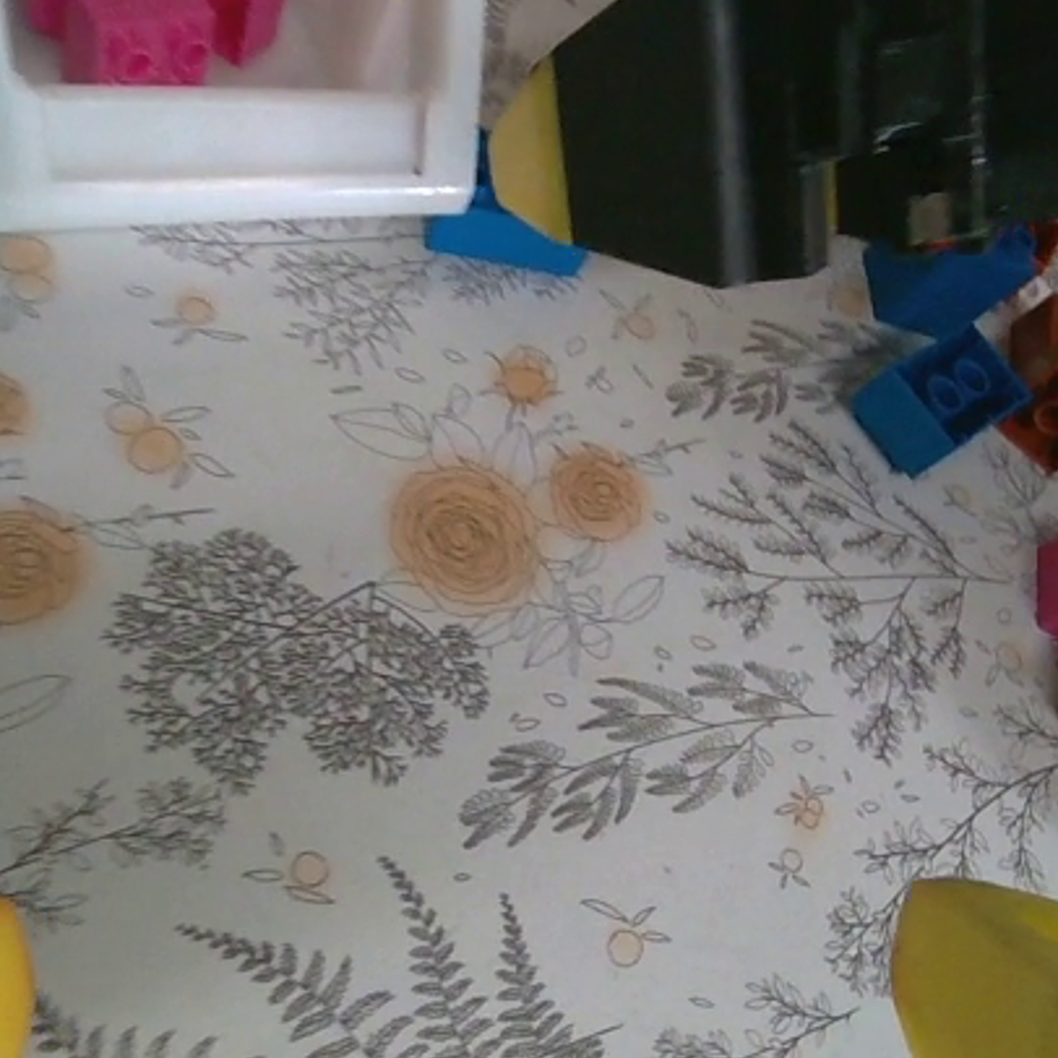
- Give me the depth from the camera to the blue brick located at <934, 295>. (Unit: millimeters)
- 334 mm
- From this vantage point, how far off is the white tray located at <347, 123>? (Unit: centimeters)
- 24.2 cm
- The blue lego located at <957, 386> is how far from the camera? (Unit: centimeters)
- 31.1 cm
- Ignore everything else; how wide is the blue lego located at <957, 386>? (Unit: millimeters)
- 32 mm
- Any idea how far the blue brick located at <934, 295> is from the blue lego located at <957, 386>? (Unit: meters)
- 0.042 m
